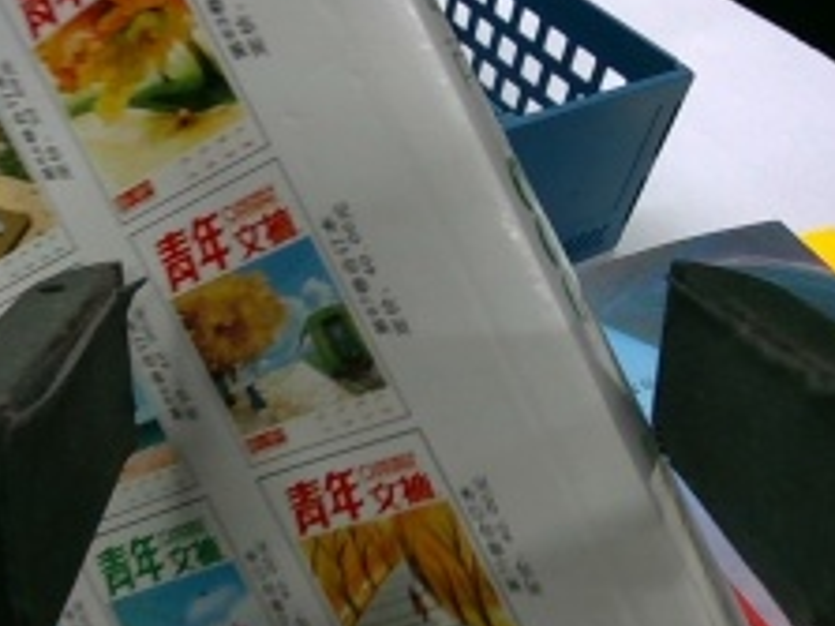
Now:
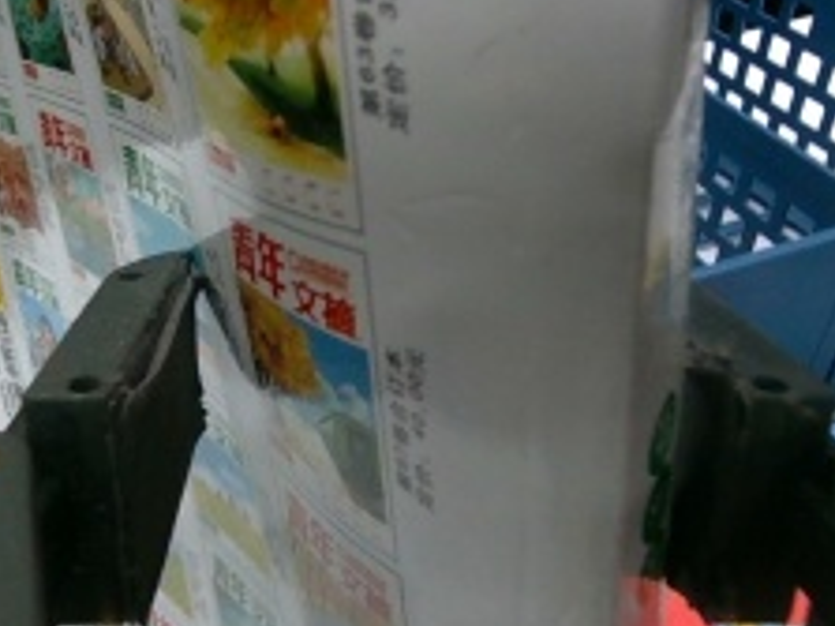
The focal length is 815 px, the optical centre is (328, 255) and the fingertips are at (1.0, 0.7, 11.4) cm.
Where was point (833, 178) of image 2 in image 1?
[499, 93]
